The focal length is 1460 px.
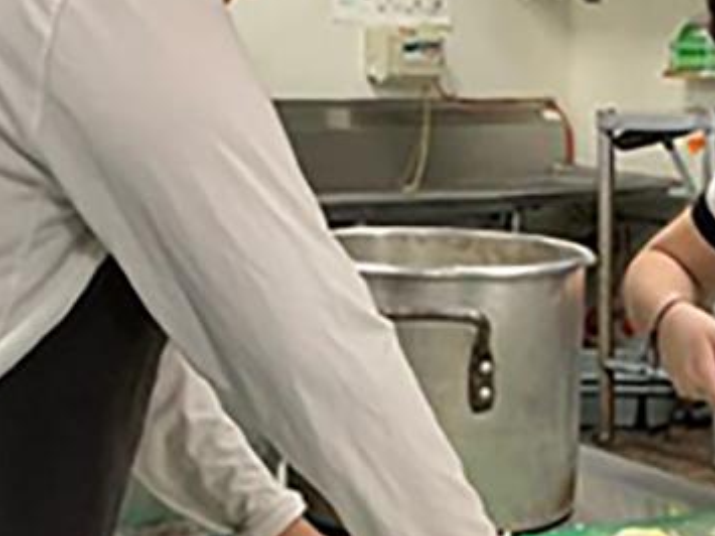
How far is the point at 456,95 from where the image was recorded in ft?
14.9

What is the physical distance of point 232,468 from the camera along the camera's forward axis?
1122 millimetres

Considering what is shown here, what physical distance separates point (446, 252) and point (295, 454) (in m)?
0.63

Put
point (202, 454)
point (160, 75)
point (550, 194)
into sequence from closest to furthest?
1. point (160, 75)
2. point (202, 454)
3. point (550, 194)

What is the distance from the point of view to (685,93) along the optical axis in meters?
4.20

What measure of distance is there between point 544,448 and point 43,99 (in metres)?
0.64

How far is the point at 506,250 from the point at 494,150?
2.95 m

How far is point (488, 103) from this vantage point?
4384 millimetres

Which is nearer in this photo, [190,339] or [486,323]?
[190,339]

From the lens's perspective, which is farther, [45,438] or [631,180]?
[631,180]

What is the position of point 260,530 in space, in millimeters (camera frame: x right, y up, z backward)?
(-68, -191, -1116)

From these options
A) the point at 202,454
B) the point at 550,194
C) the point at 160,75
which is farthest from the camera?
the point at 550,194

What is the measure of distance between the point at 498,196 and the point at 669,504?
236cm

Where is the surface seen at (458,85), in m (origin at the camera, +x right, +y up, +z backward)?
(0.31, 0.57, -4.55)

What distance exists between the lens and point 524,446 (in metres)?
1.24

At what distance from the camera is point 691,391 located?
4.77ft

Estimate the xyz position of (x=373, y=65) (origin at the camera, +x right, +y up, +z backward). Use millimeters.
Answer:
(47, 606, -4391)

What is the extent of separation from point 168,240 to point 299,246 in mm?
67

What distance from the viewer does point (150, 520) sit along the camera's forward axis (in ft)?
4.08

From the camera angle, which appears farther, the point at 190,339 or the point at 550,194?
the point at 550,194

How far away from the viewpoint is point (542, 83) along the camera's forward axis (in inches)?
183

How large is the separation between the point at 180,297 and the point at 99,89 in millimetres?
116

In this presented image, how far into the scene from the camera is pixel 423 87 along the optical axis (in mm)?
4477
